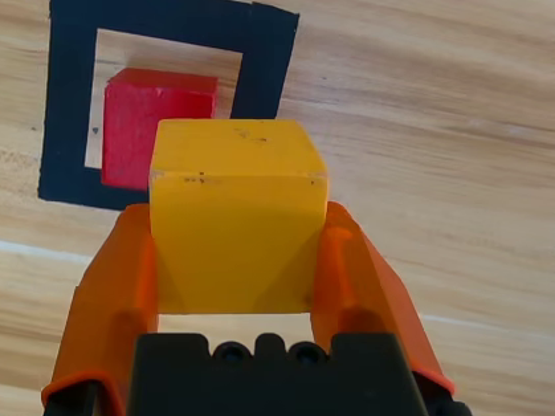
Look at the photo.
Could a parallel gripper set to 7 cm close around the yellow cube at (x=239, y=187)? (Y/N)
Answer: Y.
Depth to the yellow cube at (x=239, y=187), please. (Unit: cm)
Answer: 12.0
